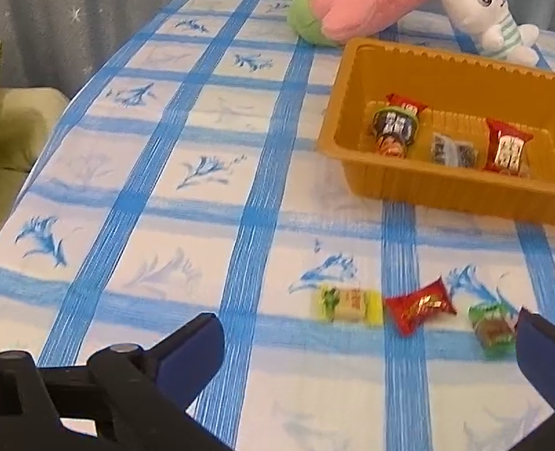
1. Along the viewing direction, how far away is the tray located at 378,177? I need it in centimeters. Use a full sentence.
The tray located at 378,177 has a depth from the camera of 42.1 cm.
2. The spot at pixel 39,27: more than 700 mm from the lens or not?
yes
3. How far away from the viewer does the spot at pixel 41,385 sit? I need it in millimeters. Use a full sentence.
The z-distance from the camera to the spot at pixel 41,385 is 84 mm.
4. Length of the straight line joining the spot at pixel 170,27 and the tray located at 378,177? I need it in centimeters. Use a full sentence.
The vector from the spot at pixel 170,27 to the tray located at 378,177 has a length of 46.2 cm.
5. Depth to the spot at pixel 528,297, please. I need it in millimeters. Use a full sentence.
The spot at pixel 528,297 has a depth from the camera of 368 mm.
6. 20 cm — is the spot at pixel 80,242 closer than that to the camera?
no
